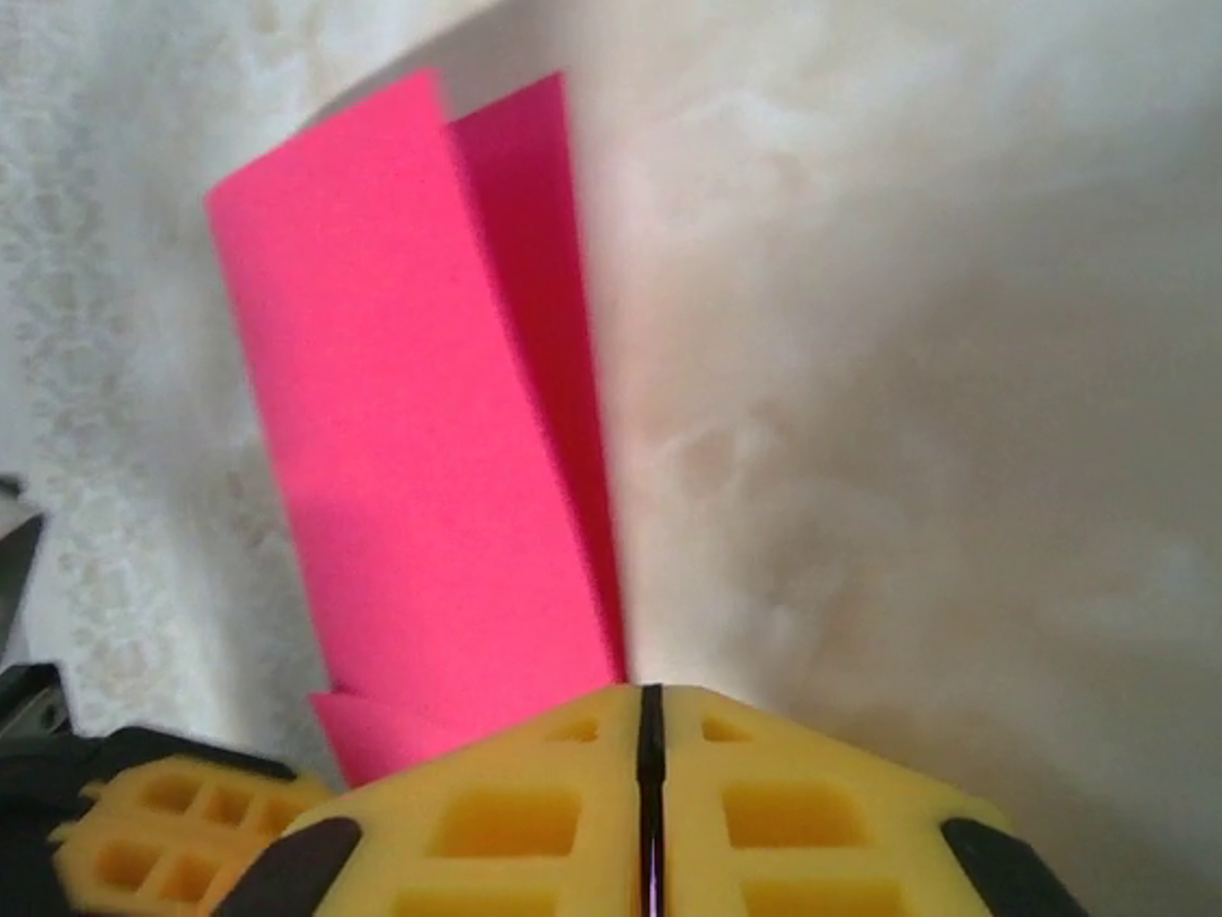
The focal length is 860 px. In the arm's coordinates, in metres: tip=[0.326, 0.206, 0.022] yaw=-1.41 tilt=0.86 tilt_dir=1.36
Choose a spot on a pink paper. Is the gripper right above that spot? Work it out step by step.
Pink paper: pixel (456, 586)
Spot straight below the gripper: (731, 690)
Offset right in the picture ≈ -0.054 m
Offset up in the picture ≈ 0.000 m
Picture right, in the arm's axes = (cos(yaw), sin(yaw)) = (cos(-1.41), sin(-1.41)) = (0.160, -0.987)
Picture up, in the arm's axes = (-sin(yaw), cos(yaw)) = (0.987, 0.160)
Move = offset right × picture right + offset up × picture up = -0.054 × (0.160, -0.987) + 0.000 × (0.987, 0.160) = (-0.009, 0.053) m
Goal = tip + move = (0.326, 0.206) + (-0.009, 0.053) = (0.317, 0.259) m
Length of the move = √((-0.009)² + 0.053²) = 0.054 m
Lined up (within 0.02 m)? 0.054 ≥ 0.02, so no
